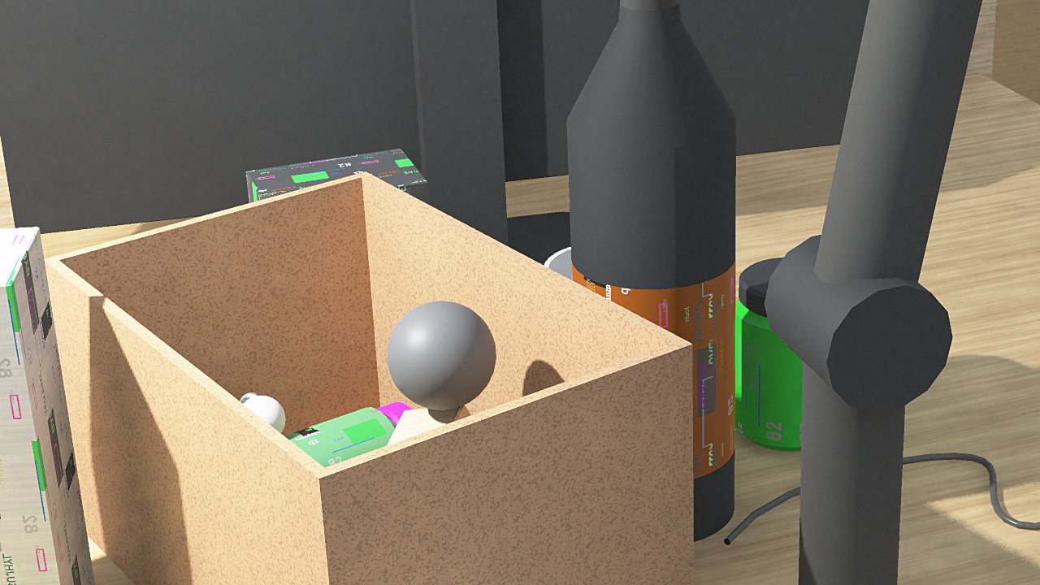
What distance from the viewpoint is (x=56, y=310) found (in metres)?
1.034

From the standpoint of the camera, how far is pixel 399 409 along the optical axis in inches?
42.90

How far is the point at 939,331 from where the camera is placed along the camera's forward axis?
2.748 ft

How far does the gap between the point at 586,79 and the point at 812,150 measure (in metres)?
0.328

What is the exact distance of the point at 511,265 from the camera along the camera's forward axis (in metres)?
1.008

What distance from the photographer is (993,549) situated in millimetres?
1044

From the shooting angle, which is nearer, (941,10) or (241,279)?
(941,10)

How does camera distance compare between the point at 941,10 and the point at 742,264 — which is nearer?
the point at 941,10

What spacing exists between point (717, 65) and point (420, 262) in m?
0.372

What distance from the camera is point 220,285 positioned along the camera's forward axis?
3.579ft

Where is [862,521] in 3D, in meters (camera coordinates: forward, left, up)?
(0.878, -0.156, -0.104)

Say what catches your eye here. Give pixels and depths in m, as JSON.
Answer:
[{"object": "bottle", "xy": [664, 216], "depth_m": 0.980}, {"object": "ball", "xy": [441, 355], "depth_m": 0.952}]

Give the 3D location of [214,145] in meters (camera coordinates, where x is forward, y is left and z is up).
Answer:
(1.322, 0.209, 0.100)

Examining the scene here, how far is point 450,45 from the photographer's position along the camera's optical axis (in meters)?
1.299

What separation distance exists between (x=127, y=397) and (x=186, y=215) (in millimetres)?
380

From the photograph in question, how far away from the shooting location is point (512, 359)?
3.393ft

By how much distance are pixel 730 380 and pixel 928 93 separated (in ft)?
0.932

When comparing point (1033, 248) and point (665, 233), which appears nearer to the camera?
point (665, 233)
